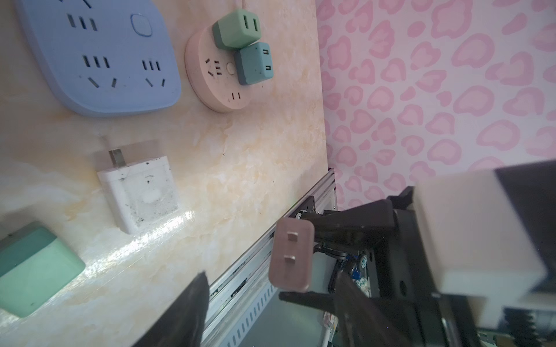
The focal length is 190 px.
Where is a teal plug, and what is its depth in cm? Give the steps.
Position in the image: (253, 58)
Endpoints: (236, 67), (271, 59)
Apparent size = √((271 − 236)² + (67 − 59)²) = 36 px
Real size ≈ 5.0 cm
Depth = focal length × real size ÷ apparent size = 190 × 5.0 ÷ 36 = 26.4 cm
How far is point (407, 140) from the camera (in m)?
0.59
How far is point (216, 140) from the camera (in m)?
0.29
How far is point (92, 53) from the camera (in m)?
0.15
